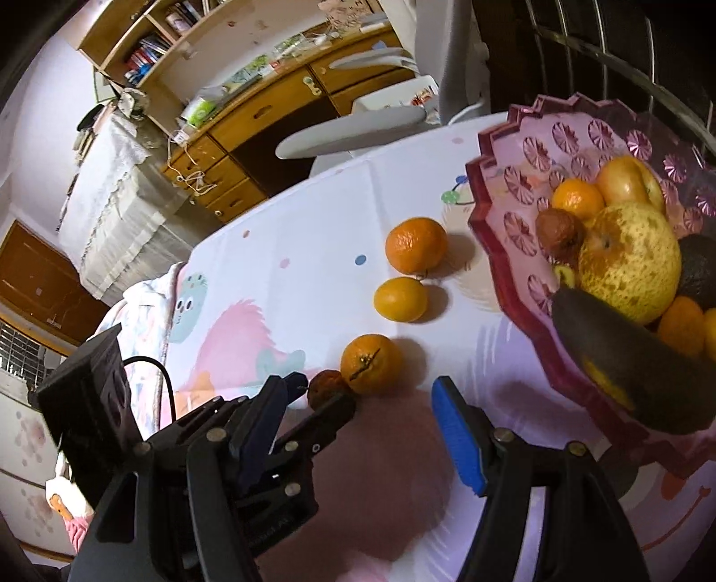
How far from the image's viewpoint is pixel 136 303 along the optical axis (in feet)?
2.437

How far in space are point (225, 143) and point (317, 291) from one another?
107.0 centimetres

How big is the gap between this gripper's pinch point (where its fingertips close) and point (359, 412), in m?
0.062

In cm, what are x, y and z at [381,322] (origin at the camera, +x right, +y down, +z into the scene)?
(1.7, 1.0, 20.1)

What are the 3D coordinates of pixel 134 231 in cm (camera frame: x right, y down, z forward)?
(-123.9, -42.2, 108.0)

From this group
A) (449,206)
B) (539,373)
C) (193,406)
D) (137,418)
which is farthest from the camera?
(137,418)

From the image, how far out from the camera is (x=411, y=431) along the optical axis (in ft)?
0.524

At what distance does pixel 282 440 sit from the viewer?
12.6cm

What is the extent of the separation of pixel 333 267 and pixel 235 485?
0.667 ft

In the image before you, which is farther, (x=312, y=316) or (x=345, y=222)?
(x=345, y=222)

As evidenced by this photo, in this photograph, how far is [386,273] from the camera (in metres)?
0.217

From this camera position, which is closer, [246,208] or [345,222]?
[345,222]

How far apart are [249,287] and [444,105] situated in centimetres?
40.4

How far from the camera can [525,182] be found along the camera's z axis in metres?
0.146

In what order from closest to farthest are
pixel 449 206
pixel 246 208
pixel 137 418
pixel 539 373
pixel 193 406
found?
pixel 539 373 < pixel 449 206 < pixel 193 406 < pixel 137 418 < pixel 246 208

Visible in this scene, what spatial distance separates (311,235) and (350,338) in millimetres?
129

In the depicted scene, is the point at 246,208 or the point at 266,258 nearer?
the point at 266,258

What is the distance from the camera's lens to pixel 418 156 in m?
0.261

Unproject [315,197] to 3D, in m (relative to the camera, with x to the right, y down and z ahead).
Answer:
(-0.052, -0.132, 0.304)

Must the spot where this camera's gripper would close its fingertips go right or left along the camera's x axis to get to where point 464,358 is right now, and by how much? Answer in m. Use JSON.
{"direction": "right", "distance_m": 0.066}

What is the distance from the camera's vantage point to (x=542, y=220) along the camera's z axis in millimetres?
123

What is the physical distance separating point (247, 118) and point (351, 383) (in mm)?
1109

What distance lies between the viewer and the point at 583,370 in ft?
0.248

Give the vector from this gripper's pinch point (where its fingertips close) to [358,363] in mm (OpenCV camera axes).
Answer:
(-2, -4, 30)

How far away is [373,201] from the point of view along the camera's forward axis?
0.846 ft

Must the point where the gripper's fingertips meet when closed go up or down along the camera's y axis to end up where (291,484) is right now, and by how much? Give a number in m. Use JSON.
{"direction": "down", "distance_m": 0.040}

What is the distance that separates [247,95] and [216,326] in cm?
96.0
